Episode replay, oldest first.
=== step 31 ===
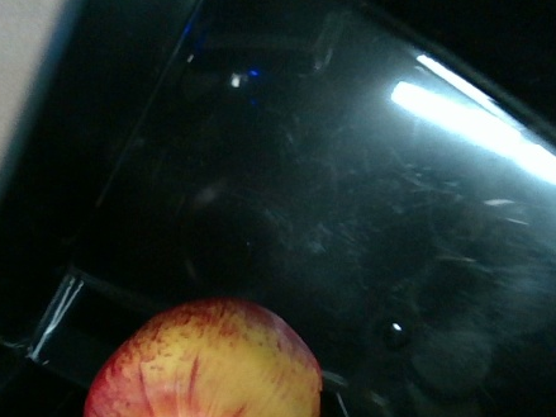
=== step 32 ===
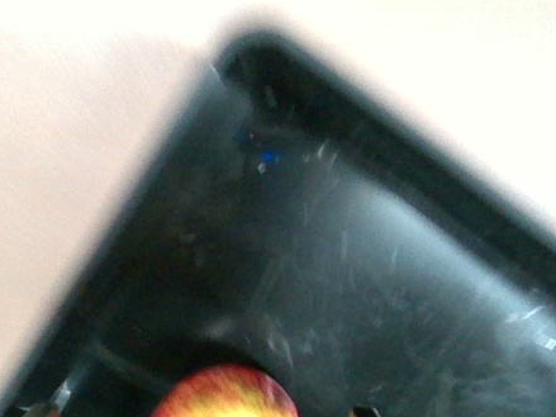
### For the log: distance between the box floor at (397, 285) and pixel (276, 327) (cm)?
6.2

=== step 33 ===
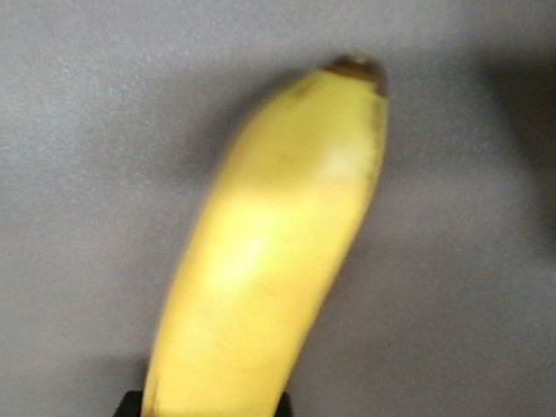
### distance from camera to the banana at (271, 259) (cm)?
10.8

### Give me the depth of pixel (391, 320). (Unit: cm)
15.0

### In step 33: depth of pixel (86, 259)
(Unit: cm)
14.5

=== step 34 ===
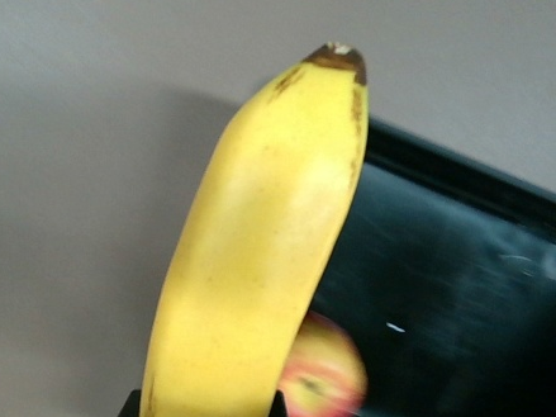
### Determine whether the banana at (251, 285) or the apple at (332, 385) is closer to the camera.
banana

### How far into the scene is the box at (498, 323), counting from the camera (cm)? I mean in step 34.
37.1

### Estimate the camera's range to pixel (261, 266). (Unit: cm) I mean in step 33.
10.8

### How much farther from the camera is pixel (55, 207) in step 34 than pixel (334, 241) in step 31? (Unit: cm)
10.3

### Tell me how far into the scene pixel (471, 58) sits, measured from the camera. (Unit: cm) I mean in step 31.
19.9

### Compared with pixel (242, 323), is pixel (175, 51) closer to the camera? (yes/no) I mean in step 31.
no

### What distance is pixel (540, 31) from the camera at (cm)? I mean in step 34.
33.9

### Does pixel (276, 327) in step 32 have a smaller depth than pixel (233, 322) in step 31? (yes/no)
no

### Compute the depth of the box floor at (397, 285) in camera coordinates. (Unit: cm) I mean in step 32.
24.1

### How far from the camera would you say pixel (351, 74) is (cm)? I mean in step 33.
11.4

